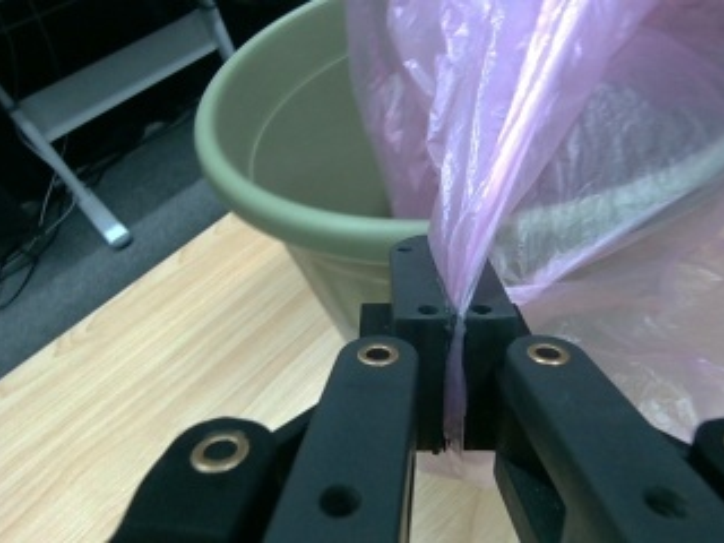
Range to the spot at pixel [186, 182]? It's roughly 179.7cm from the lens.
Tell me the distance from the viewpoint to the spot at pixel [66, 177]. That's 172.0cm.
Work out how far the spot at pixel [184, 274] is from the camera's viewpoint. The camera is 44.3cm from the spot at pixel [184, 274].
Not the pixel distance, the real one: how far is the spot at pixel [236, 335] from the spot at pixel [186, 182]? Straight line: 155.8cm.
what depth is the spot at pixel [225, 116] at I'd estimate 20.3cm.
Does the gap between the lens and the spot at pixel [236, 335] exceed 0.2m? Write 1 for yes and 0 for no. 1
